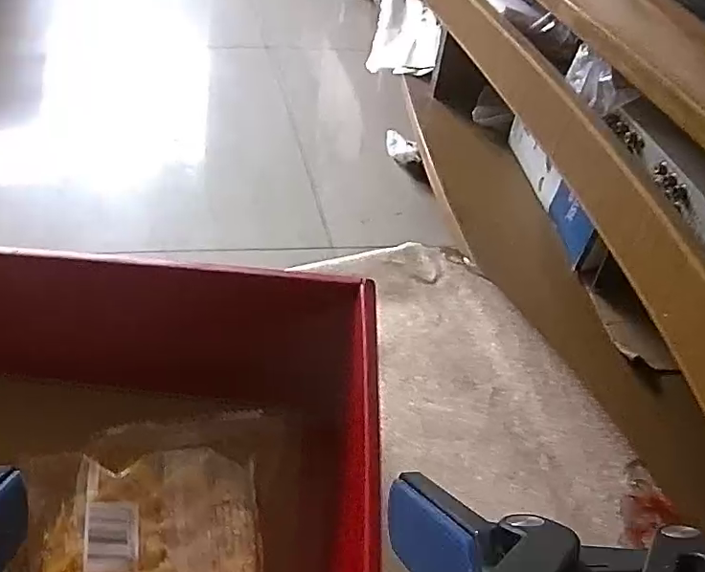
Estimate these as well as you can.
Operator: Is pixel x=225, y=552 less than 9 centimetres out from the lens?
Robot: nope
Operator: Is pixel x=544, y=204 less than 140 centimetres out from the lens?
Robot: yep
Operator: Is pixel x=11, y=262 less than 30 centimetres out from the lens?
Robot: yep
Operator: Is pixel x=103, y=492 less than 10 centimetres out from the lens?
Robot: nope
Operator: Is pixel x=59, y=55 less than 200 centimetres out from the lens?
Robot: yep
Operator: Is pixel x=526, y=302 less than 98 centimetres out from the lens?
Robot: yep
